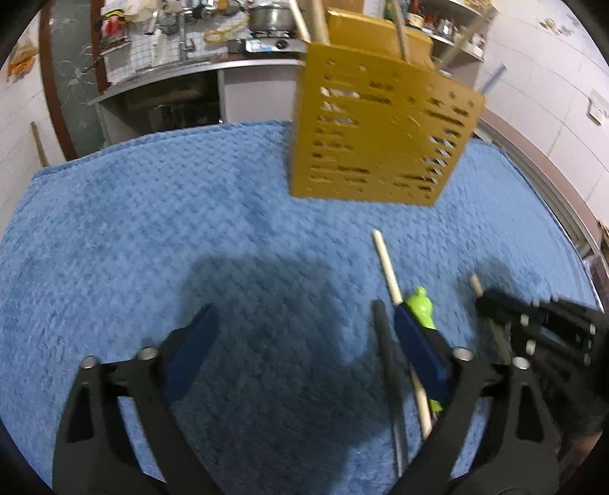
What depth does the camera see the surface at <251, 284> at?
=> 146 mm
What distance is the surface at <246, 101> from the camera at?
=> 881 mm
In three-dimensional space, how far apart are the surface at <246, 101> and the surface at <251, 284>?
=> 1008 mm
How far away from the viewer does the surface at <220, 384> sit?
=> 105 mm
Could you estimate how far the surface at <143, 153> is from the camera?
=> 231 mm
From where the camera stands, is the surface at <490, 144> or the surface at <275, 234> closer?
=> the surface at <275, 234>
